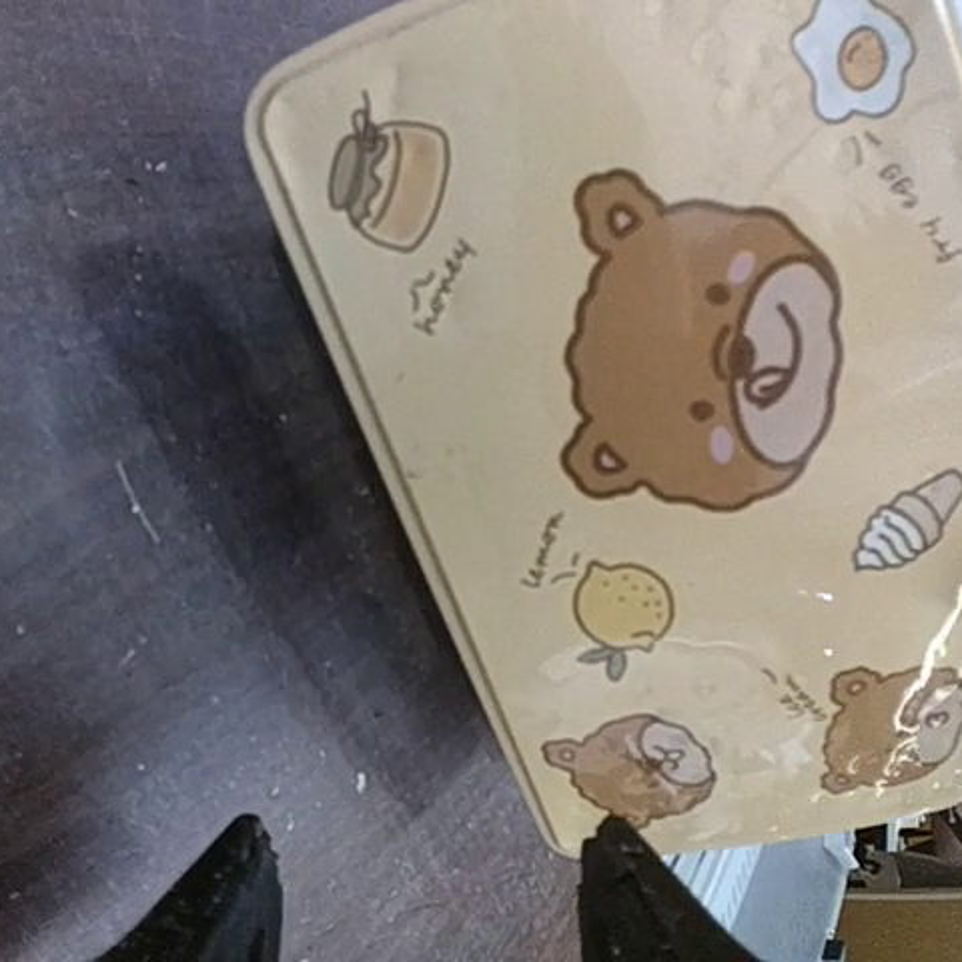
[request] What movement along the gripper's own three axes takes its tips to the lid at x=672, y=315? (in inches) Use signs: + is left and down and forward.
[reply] (-1.4, -2.9, +1.4)
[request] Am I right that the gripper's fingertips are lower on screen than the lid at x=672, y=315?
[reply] yes
